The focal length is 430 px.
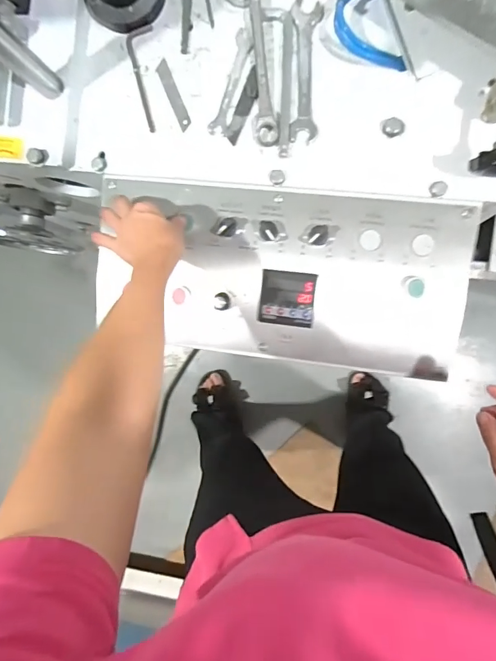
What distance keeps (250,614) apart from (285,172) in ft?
1.628

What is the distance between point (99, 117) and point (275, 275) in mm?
326

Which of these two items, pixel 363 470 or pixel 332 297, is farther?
pixel 363 470

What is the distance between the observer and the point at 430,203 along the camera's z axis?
0.527 metres

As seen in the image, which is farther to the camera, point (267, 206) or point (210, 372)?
point (210, 372)

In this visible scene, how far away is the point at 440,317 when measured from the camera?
551 mm

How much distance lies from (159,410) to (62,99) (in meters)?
0.923

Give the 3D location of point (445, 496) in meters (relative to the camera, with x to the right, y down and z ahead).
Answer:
(0.516, 0.432, 1.115)

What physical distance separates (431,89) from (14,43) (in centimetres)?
50.2

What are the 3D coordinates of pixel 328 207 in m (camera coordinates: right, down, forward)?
(0.104, -0.158, 0.548)

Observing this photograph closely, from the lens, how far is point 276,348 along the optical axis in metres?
0.584

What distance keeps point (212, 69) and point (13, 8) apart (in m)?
0.279

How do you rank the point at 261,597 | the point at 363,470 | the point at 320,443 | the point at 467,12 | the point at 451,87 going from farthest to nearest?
the point at 320,443 > the point at 363,470 > the point at 451,87 > the point at 467,12 > the point at 261,597

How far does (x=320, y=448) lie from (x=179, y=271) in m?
0.803

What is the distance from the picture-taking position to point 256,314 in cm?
58.8

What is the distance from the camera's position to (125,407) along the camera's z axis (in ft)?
1.052

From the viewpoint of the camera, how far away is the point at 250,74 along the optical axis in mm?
549

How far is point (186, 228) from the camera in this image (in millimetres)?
565

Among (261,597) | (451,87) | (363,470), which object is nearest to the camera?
(261,597)

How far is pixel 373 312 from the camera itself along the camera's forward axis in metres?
0.570

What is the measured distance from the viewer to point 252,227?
56.9 centimetres

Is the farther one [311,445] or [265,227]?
[311,445]

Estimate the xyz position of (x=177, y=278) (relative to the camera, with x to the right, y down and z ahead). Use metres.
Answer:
(-0.097, -0.072, 0.592)
